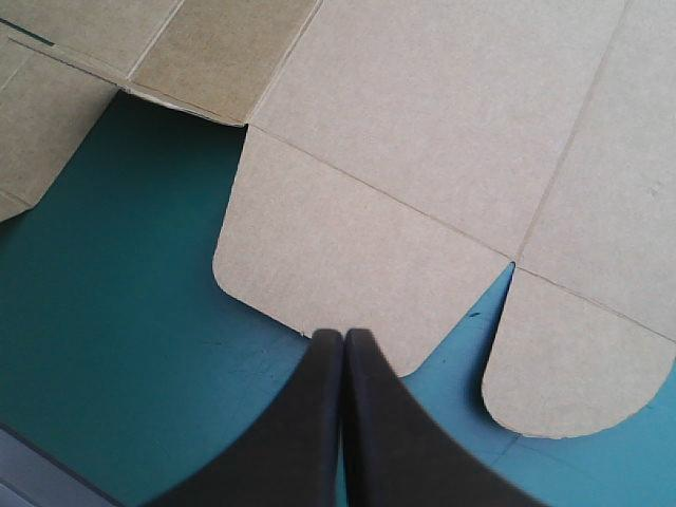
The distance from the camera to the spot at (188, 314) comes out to three hundred fourteen millimetres.
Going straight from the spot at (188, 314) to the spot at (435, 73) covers two hundred twenty-five millimetres.
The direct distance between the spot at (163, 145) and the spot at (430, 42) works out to one hundred ninety-five millimetres.
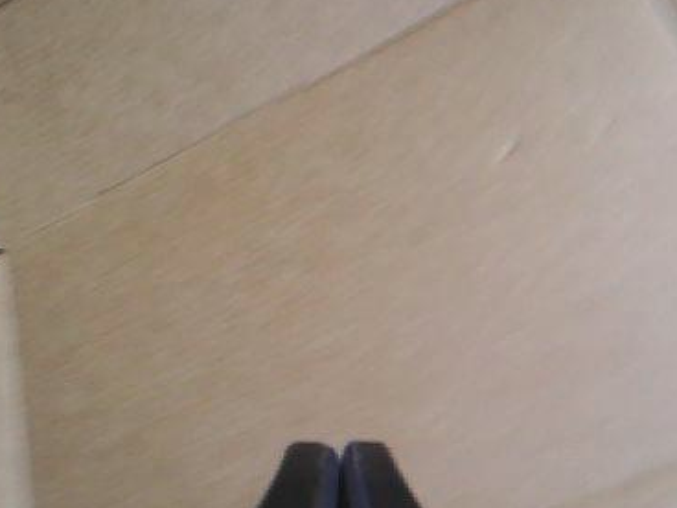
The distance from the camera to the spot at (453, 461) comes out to three hundred forty-seven millimetres.
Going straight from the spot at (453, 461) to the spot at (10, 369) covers one hundred eighty-three millimetres.
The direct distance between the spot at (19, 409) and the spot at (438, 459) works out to one hundred sixty-seven millimetres.
